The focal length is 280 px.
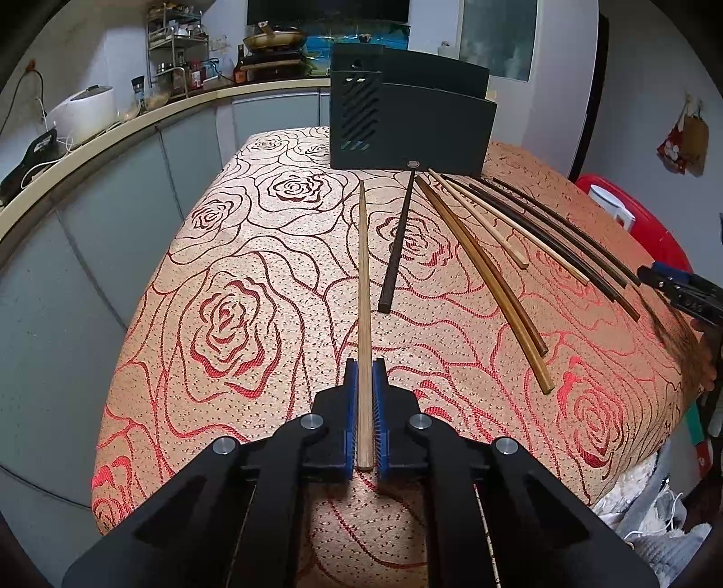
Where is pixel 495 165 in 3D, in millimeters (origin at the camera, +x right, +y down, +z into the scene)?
(232, -231, 399)

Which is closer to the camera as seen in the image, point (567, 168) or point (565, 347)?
point (565, 347)

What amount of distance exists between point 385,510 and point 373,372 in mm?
59

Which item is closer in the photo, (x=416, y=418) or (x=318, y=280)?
(x=416, y=418)

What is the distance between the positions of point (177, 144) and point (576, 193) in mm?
1068

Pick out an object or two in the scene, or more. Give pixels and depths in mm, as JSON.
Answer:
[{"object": "worktop", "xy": [235, 290], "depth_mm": 167}, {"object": "pale chopstick", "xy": [364, 290], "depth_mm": 170}]

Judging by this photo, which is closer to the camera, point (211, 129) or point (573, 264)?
point (573, 264)

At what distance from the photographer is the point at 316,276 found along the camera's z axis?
0.18 m

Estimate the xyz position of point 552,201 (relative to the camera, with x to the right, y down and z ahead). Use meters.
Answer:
(0.288, -0.148, 0.325)

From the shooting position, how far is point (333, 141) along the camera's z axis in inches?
11.58

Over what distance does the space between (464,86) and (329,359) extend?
37.8 centimetres

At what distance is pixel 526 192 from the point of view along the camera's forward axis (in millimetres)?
327

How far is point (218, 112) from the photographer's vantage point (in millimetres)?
861

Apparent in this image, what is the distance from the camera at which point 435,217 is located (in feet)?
0.80

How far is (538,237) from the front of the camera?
24.0 centimetres

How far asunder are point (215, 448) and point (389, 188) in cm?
28.1

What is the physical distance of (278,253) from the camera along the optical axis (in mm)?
194

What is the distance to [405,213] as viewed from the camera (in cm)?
23.9
